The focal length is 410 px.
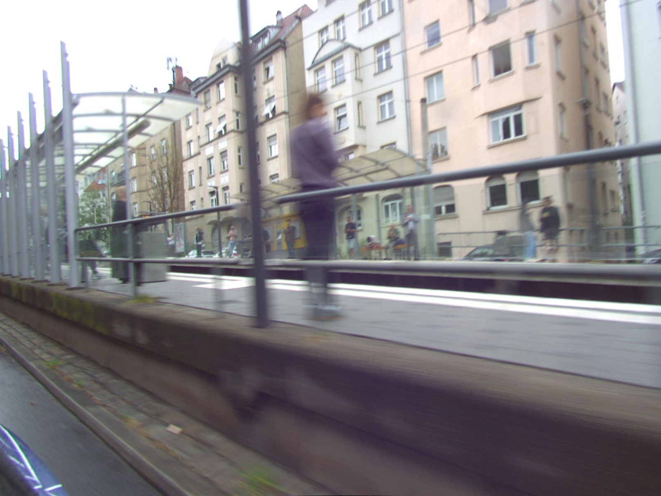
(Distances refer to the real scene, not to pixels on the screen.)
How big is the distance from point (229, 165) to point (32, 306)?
108 ft

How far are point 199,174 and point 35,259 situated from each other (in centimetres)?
3814

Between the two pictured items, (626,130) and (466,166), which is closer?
(626,130)

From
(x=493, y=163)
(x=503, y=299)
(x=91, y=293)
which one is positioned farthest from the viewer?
(x=91, y=293)

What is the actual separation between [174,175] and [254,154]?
43802 millimetres

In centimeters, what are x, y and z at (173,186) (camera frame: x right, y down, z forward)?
(-1536, -585, 4102)

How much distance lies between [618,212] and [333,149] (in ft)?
106

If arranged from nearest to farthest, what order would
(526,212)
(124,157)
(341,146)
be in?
(341,146) < (124,157) < (526,212)

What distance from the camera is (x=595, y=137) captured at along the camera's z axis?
1.53m

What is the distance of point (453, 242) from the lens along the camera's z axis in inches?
74.9

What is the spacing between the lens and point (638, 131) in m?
1.40

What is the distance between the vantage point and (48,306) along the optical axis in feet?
21.0

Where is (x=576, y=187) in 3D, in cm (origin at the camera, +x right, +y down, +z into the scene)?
(1317, -313, 2148)

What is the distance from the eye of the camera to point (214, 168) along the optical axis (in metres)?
40.8

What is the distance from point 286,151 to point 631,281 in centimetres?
824

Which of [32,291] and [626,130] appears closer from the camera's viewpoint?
[626,130]

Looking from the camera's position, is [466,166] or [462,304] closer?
[466,166]

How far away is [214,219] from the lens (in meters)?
41.0

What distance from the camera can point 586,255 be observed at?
1543 millimetres

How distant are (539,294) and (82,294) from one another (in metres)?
9.51

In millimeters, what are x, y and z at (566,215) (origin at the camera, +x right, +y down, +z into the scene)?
(11420, -1523, 19496)

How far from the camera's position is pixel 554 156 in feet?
5.28

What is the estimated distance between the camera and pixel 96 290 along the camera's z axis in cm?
602
